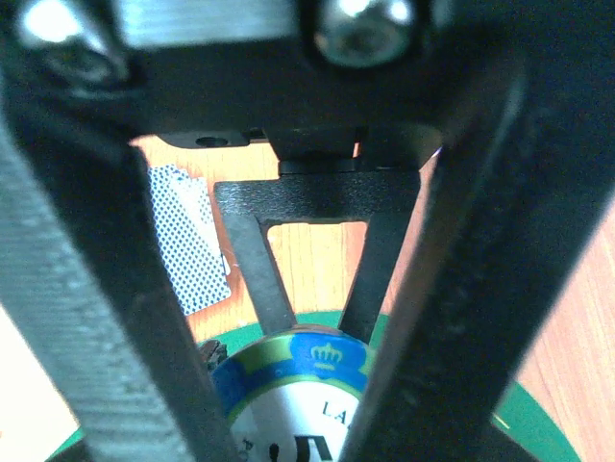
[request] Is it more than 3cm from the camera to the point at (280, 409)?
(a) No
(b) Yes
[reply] b
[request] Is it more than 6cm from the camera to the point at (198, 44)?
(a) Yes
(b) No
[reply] b
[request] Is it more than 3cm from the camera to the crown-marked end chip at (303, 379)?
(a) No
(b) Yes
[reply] b
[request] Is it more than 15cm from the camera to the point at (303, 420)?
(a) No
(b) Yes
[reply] a
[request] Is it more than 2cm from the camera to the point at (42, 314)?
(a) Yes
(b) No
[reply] a
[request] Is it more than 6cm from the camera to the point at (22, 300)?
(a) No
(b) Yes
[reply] a
